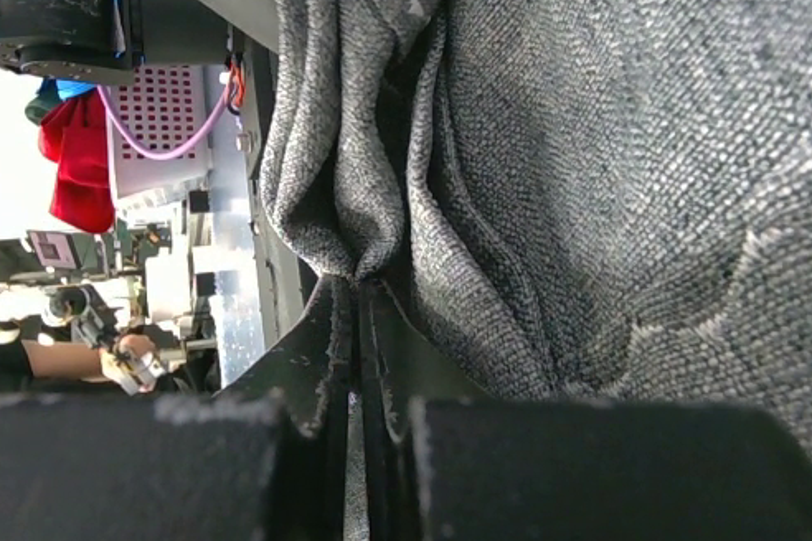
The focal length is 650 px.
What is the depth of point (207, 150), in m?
0.74
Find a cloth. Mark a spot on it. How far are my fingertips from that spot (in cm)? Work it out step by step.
Where the fingertips would meet: at (357, 277), depth ≈ 14.9 cm
Cloth: at (73, 141), depth ≈ 66.4 cm
Ahead = object depth − fingertip depth = 66.4 − 14.9 = 51.5 cm
Right of the fingertips ≈ -29.9 cm
Down from the fingertips ≈ -7.4 cm
Straight-line distance = √(ahead² + right² + down²) = √(51.5² + (-29.9)² + (-7.4)²) = 60.0 cm
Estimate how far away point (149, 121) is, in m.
0.70
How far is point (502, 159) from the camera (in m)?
0.12
